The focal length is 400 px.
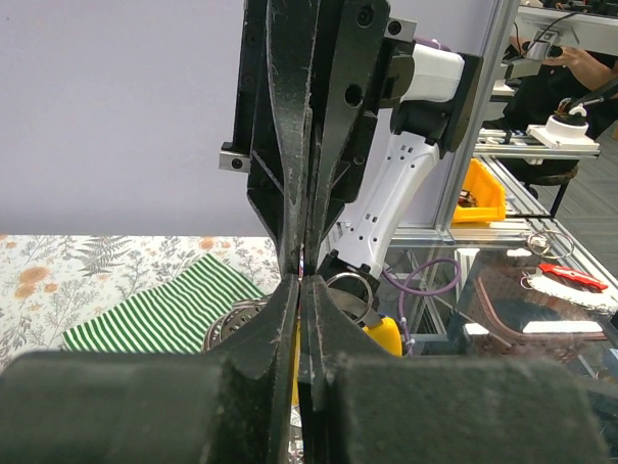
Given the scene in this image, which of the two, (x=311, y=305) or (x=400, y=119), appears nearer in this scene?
(x=311, y=305)

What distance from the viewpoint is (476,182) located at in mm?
960

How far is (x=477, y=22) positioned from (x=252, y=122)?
0.616 m

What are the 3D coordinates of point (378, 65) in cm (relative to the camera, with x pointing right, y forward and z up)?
(3.5, 19.8, 8.3)

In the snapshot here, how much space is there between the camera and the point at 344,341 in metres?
0.083

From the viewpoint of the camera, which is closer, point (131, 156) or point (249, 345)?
point (249, 345)

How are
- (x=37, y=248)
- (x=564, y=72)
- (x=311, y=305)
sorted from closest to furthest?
1. (x=311, y=305)
2. (x=37, y=248)
3. (x=564, y=72)

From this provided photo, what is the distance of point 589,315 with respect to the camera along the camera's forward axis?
2.221 feet

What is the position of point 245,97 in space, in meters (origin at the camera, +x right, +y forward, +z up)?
(-0.032, 0.202, 0.068)

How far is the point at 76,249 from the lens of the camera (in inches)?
29.49

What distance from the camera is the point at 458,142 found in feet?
1.788

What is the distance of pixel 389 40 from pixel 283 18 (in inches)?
2.24

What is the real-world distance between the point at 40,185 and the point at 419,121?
72.4 centimetres

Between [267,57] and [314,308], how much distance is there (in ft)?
0.371

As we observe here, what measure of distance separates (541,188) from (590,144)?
530 mm

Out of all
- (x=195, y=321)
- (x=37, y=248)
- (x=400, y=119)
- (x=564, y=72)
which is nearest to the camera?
(x=400, y=119)

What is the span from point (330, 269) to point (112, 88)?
50.2cm

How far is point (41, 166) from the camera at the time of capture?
2.475 feet

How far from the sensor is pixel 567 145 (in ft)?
3.963

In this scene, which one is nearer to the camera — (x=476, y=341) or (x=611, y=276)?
(x=476, y=341)

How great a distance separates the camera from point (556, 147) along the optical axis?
47.53 inches

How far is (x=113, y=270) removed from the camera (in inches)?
27.88

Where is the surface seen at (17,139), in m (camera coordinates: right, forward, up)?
(-0.537, 0.723, 0.170)
